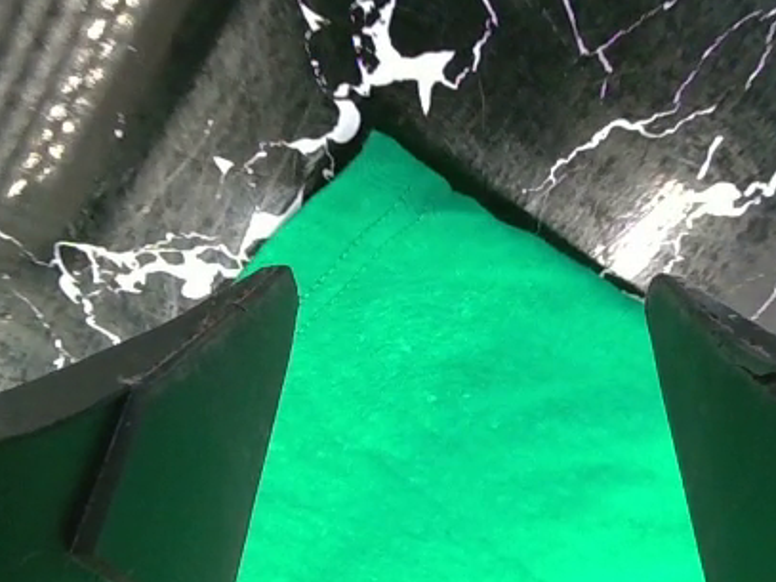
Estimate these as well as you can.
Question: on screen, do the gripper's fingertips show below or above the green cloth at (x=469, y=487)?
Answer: Above.

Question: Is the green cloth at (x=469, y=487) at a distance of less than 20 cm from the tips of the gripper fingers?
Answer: Yes.

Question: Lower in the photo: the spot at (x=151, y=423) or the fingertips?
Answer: The spot at (x=151, y=423).

